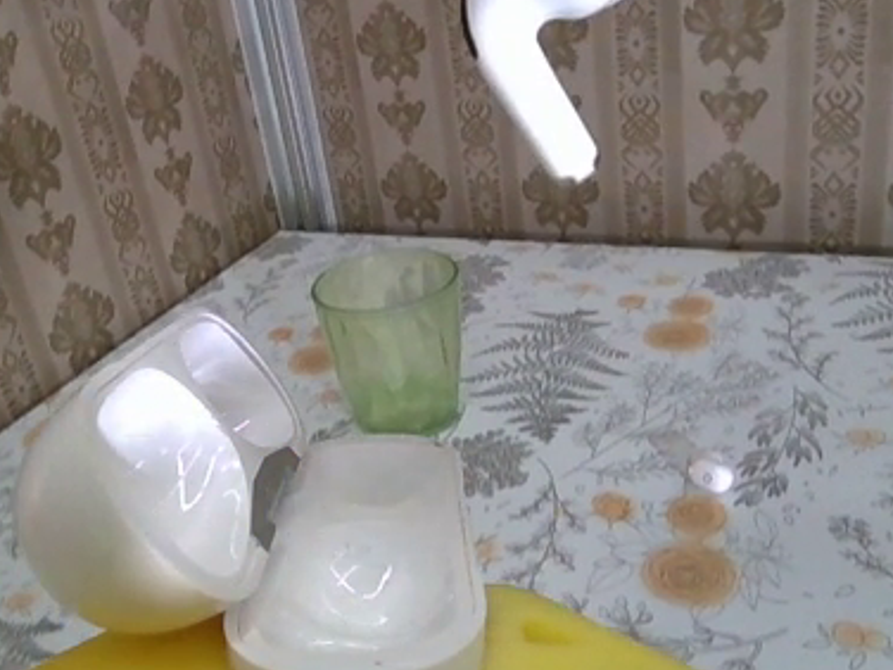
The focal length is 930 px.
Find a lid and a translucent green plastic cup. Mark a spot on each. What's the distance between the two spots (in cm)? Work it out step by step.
Lid: at (150, 481), depth ≈ 6.8 cm
Translucent green plastic cup: at (362, 291), depth ≈ 55.1 cm
Offset in the image plane ≈ 3.0 cm
Depth offset = 55.1 - 6.8 = 48.3 cm
Distance = √(offset in the image plane² + depth offset²) = √(3.0² + 48.3²) = 48.4 cm
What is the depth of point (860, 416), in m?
0.481
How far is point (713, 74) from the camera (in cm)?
68.8
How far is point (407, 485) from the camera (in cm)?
8.8
